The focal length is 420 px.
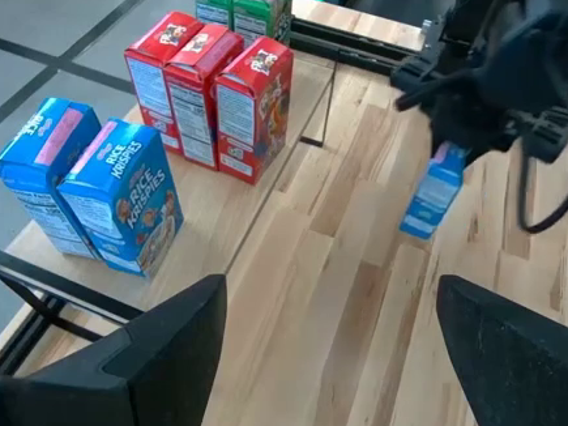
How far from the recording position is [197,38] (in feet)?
1.258

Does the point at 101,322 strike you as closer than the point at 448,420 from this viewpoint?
No

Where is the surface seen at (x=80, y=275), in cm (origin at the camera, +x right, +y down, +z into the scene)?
(-18.1, 5.6, 38.1)

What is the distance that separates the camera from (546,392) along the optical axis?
2.54 inches

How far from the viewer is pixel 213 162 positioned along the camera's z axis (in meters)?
0.446

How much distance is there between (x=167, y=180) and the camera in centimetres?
36.3

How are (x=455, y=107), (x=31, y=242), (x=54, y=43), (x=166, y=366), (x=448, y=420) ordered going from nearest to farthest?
(x=166, y=366)
(x=455, y=107)
(x=31, y=242)
(x=448, y=420)
(x=54, y=43)

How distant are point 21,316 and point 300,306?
0.328 metres

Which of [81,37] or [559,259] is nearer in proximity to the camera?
[559,259]

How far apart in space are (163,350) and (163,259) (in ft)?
1.114

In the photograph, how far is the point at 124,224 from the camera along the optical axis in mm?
316

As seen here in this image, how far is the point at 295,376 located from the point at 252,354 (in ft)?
0.185

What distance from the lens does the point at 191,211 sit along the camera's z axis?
1.405 feet

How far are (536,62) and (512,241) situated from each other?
38.0 cm

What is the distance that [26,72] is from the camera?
2008 mm

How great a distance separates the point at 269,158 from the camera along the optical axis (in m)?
0.452

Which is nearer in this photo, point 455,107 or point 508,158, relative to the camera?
point 455,107

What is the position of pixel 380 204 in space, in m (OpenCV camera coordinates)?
(0.144, -0.012, 0.625)

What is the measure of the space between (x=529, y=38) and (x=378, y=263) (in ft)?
1.141

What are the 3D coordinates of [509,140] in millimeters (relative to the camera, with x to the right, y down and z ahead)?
(218, -70, 400)

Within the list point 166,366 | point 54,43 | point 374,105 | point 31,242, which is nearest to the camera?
point 166,366

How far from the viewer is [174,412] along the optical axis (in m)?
0.073
